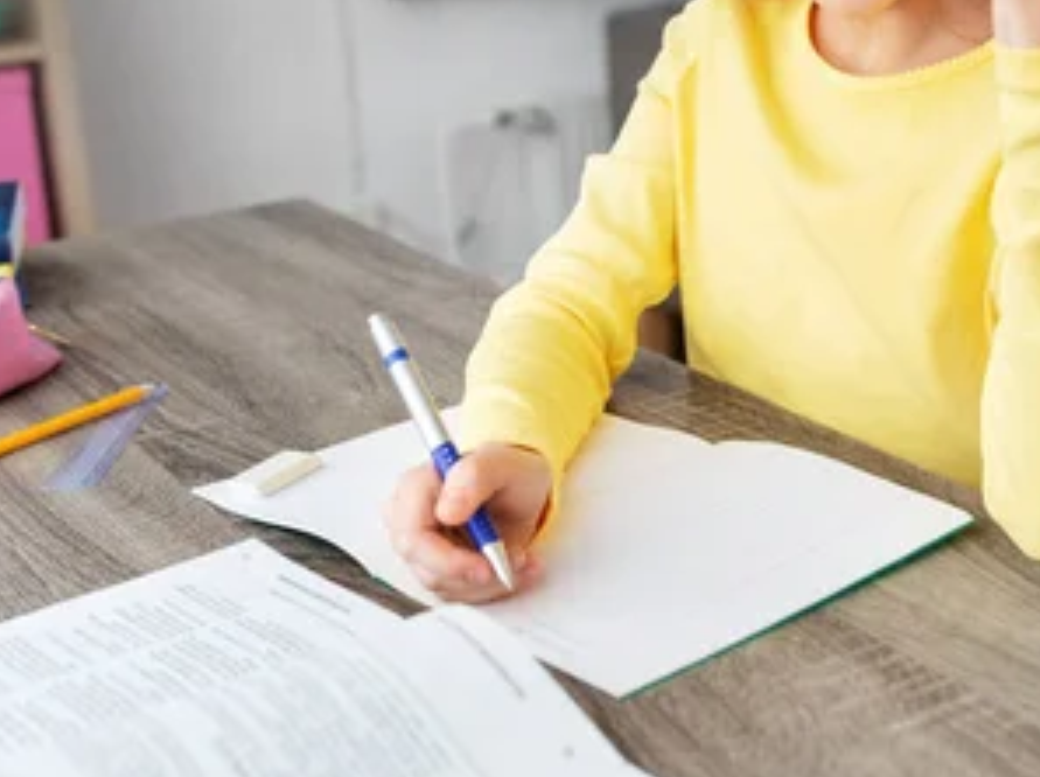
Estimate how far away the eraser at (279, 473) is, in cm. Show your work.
Opposite edges: (250, 487), (315, 452)
Real size ~ 3.8 cm
Size in pixels = sqrt((315 - 250)**2 + (487 - 452)**2) = 74 px
Focal length ~ 1940 px
Distance = focal length * real size / size in pixels = 1940 * 3.8 / 74 = 99.6 cm
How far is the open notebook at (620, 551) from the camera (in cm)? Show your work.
Opposite edges: (209, 483), (860, 586)
Real size ~ 29.8 cm
Size in pixels = sqrt((860 - 209)**2 + (586 - 483)**2) = 659 px
Distance = focal length * real size / size in pixels = 1940 * 29.8 / 659 = 87.7 cm
